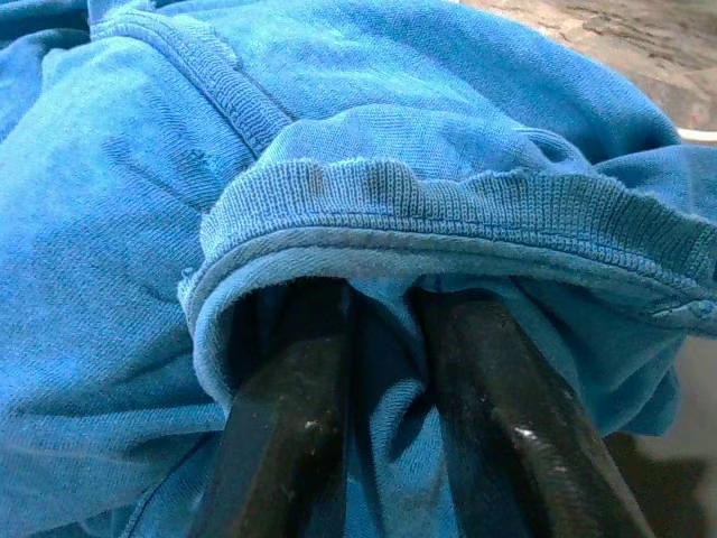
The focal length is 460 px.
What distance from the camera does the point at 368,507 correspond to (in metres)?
0.088

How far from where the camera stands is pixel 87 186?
0.087 m

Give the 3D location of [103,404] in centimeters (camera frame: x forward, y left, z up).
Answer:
(7.9, 4.5, -2.3)

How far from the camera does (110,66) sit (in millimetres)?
105

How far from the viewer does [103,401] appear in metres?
0.079

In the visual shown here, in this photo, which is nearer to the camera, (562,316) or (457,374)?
(457,374)

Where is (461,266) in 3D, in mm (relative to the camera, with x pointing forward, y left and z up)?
(73, -16, 1)

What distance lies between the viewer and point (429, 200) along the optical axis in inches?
2.69

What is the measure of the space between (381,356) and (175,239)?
0.043m

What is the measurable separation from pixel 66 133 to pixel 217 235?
55 mm

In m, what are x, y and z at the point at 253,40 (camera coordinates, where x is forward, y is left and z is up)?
(0.105, 0.025, 0.053)

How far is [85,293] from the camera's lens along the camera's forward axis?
80 millimetres

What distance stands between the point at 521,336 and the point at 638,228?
0.087 feet

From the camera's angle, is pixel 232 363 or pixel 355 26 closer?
pixel 232 363

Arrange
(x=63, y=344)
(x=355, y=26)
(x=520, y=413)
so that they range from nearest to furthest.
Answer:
(x=520, y=413) → (x=63, y=344) → (x=355, y=26)

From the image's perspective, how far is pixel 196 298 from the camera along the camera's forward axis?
0.223ft

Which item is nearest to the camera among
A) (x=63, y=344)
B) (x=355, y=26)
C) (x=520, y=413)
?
(x=520, y=413)

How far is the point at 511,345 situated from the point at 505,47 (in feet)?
0.251

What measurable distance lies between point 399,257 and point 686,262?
1.90 inches

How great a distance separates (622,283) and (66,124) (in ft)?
0.373

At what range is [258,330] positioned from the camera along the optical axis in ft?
0.255

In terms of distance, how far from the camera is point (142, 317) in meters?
0.079

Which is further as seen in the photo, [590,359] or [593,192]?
[590,359]
